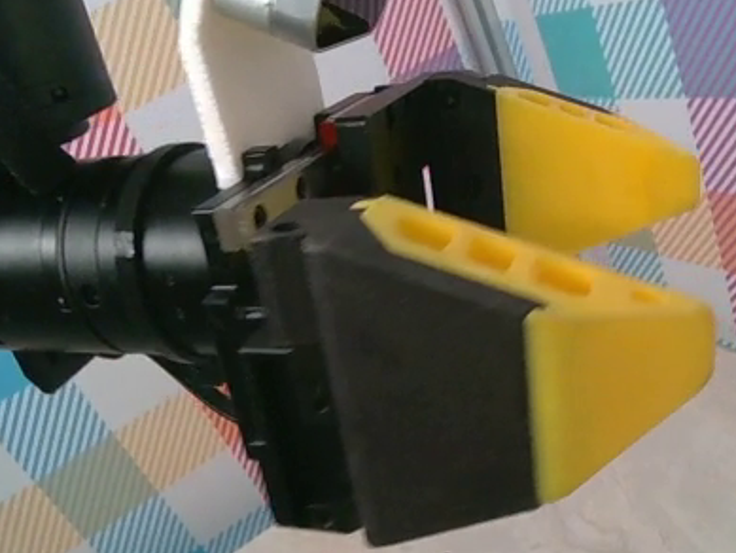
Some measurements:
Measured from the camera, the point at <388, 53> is eighty centimetres away.
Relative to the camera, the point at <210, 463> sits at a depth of eighty-two centimetres.
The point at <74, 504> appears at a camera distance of seventy-seven centimetres.
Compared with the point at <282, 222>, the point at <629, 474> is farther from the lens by fifty centimetres.
